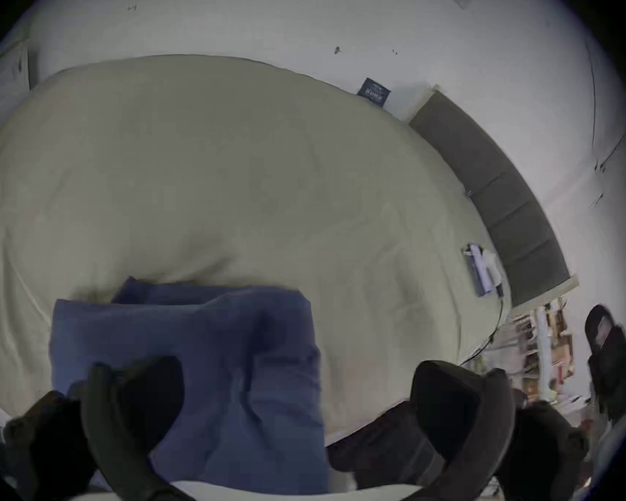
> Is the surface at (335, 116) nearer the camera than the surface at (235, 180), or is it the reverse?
The surface at (235, 180)
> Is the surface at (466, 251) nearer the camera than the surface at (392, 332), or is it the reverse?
The surface at (392, 332)
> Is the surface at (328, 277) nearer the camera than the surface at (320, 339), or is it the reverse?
The surface at (320, 339)
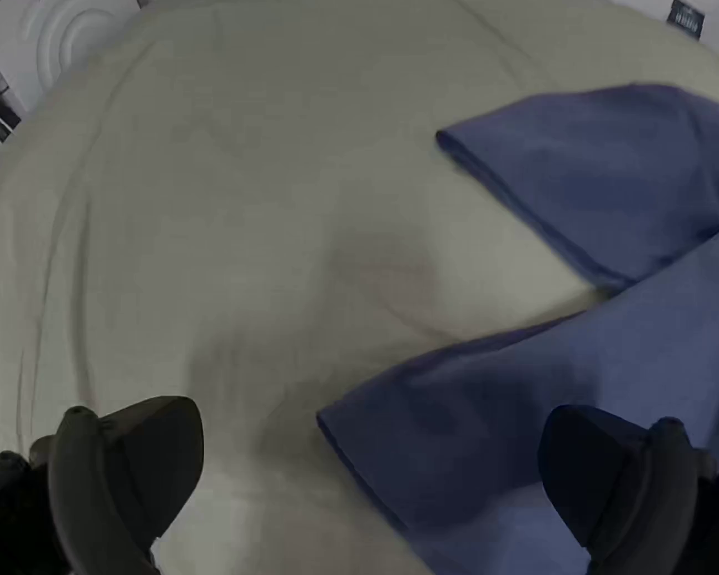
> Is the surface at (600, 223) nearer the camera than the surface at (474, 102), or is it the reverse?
The surface at (600, 223)
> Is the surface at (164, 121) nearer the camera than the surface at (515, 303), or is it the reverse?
The surface at (515, 303)
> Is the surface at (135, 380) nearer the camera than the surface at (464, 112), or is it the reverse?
The surface at (135, 380)
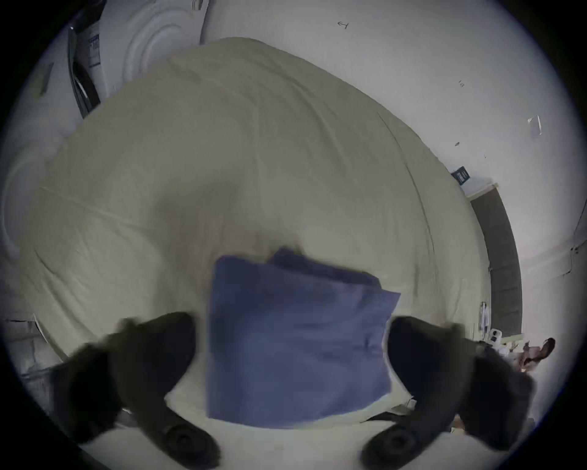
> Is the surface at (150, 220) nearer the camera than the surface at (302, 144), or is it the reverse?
The surface at (150, 220)
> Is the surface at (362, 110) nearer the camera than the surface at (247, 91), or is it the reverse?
The surface at (247, 91)
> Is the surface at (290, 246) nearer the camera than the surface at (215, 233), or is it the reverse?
The surface at (215, 233)
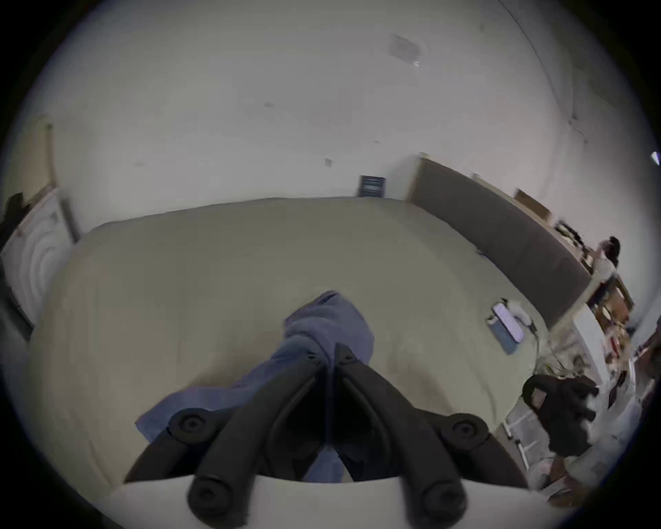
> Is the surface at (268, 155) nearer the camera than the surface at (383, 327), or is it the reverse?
The surface at (383, 327)
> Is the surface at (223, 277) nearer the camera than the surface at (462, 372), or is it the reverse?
The surface at (462, 372)
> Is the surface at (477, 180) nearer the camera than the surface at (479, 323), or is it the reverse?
The surface at (479, 323)
